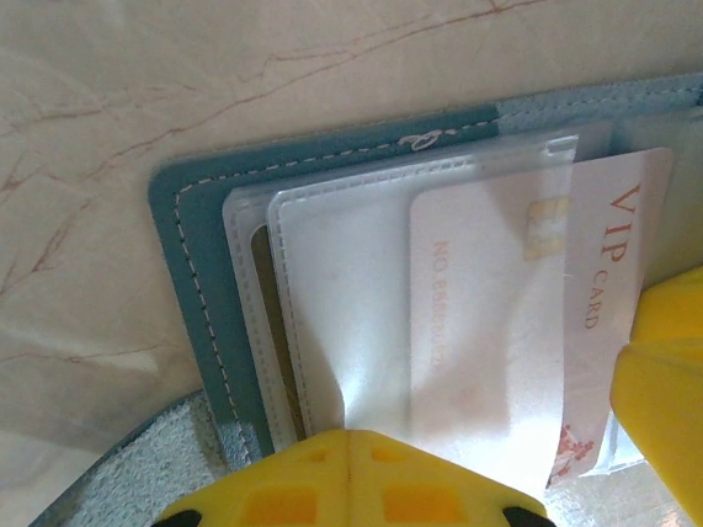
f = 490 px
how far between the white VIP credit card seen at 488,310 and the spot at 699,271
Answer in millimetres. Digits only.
54
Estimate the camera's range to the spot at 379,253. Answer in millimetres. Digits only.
78
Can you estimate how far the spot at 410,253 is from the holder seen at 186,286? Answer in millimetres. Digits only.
36
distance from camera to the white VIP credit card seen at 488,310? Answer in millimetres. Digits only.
90
